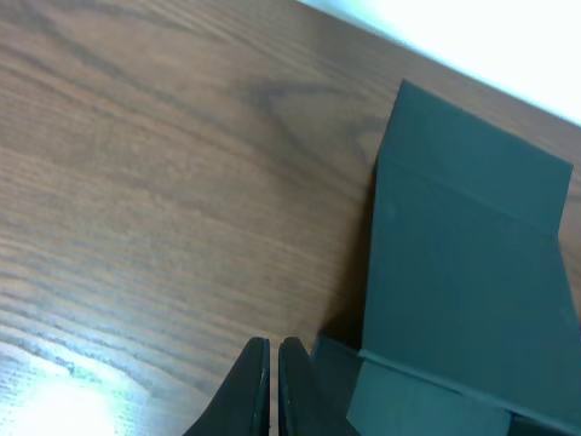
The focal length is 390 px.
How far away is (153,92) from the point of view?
31.1 cm

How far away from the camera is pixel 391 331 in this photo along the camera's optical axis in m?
0.250

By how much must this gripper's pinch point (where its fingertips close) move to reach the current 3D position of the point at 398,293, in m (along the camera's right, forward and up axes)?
(0.078, 0.174, -0.017)

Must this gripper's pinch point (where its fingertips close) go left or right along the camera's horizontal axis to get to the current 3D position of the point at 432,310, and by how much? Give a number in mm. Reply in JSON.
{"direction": "right", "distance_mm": 102}

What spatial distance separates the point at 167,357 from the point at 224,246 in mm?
94

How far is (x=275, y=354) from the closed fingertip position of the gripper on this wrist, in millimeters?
232

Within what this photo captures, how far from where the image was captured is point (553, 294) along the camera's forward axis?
0.339 meters

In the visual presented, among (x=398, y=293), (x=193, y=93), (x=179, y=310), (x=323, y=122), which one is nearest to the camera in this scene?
(x=398, y=293)

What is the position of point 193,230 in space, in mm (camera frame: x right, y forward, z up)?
(-77, 307, -10)

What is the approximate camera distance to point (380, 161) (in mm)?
343

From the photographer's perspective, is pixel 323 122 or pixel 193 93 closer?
pixel 193 93

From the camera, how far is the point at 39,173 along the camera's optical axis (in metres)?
0.283

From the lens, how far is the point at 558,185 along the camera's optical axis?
1.316ft

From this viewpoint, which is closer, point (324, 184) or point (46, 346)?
point (46, 346)

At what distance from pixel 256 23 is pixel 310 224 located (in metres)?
0.181

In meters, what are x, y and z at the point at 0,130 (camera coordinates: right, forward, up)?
(-0.216, 0.279, 0.065)

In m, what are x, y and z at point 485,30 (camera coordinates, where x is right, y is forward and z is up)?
(0.172, 0.353, 0.165)

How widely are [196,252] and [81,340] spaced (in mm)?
104

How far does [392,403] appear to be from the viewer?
1.057ft

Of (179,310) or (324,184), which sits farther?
(324,184)

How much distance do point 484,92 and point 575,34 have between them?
80 mm

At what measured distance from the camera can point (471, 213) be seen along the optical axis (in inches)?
13.79

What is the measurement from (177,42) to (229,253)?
7.07 inches

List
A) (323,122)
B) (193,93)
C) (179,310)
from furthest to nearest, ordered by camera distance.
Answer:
1. (323,122)
2. (193,93)
3. (179,310)

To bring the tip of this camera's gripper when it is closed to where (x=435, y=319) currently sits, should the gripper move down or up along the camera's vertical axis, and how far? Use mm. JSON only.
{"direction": "down", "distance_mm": 35}

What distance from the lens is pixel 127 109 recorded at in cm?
30.5

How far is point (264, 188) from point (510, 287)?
0.700ft
